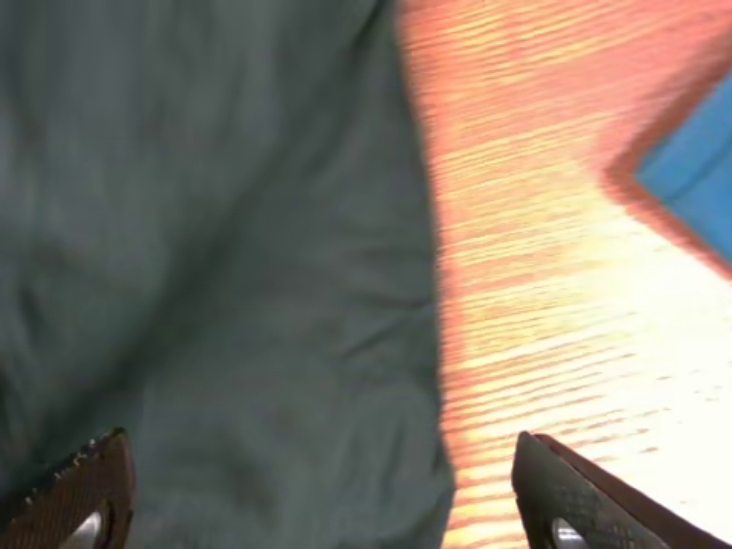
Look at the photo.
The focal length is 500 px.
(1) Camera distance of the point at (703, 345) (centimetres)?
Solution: 22.6 cm.
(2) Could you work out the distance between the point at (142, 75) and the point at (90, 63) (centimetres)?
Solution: 3.1 cm.
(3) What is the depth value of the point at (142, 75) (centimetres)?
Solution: 25.0 cm.
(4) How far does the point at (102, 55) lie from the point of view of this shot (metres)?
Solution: 0.252 m.
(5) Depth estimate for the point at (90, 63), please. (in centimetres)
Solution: 25.2 cm.
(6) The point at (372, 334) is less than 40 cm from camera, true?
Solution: Yes.
